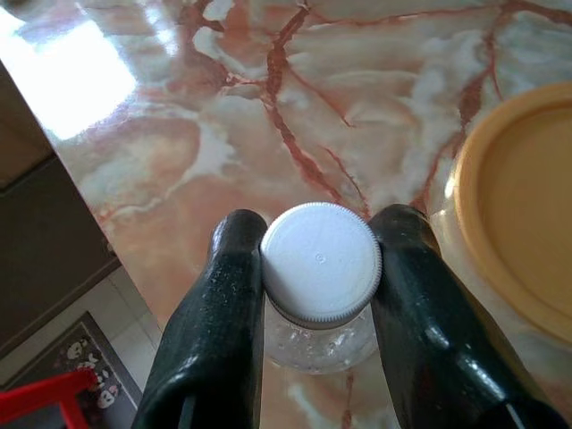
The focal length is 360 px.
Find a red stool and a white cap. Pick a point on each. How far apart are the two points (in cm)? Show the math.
Red stool: pixel (60, 388), depth: about 82.8 cm
White cap: pixel (320, 252), depth: about 8.2 cm
Offset across the image: about 65.6 cm
Depth offset = 82.8 - 8.2 = 74.6 cm
Distance = sqrt(offset across the image^2 + depth offset^2) = sqrt(65.6^2 + 74.6^2) = 99.3 cm
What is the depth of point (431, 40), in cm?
27.4
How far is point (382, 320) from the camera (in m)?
0.08
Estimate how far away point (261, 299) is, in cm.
7.4
